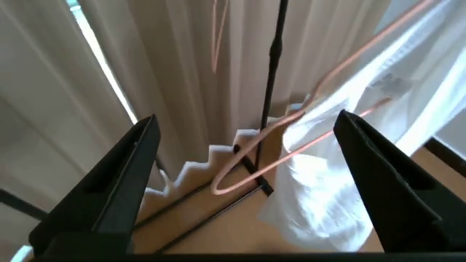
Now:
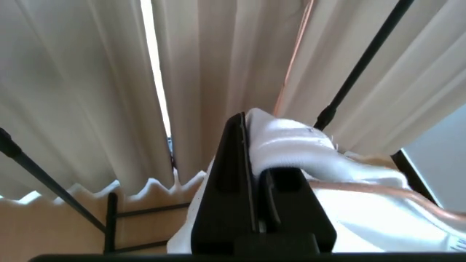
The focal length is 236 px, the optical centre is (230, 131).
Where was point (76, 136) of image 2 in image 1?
[48, 166]
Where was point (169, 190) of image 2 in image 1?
[163, 192]
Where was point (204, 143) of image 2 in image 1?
[179, 131]
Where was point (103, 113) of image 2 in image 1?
[68, 131]
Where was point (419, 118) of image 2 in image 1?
[354, 40]
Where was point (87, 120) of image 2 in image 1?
[53, 144]
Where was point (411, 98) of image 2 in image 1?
[342, 23]
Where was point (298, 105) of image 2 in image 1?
[250, 61]
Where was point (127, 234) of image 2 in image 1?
[139, 248]
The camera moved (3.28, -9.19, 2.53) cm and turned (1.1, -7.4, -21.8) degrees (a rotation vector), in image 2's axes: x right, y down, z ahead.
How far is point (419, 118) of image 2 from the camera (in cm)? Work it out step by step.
Same point in image 1: (354, 40)
Lens distortion: small
Without the rotation = (354, 40) rotated by (-1.1, 7.4, 21.8) degrees = (422, 100)
Disparity in y = 100 - 118 = -18 px
Pixels from centre = 100 - 131 = -31 px
Depth = (focal length * move down - pixels from centre * move ahead) / disparity = (236 * (-9.19) - (-31) * 2.53) / (-18) = (-2168.84 - (-78.43)) / (-18) = -2090.41 / (-18) = 116.1 cm
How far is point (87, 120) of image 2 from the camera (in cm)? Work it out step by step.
Same point in image 1: (53, 144)
Lens distortion: small
Without the rotation = (53, 144) rotated by (-1.1, 7.4, 21.8) degrees = (102, 91)
Disparity in y = 91 - 120 = -29 px
Pixels from centre = 91 - 131 = -40 px
Depth = (focal length * move down - pixels from centre * move ahead) / disparity = (236 * (-9.19) - (-40) * 2.53) / (-29) = (-2168.84 - (-101.2)) / (-29) = -2067.64 / (-29) = 71.3 cm
